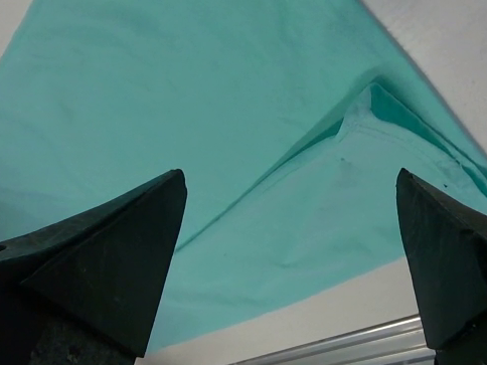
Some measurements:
Q: From the wrist camera, does the cloth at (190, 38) show up left or right of the gripper?
A: Relative to the gripper, the cloth is on the left.
Q: would 50 mm of forward travel leave the gripper short of the cloth
A: yes
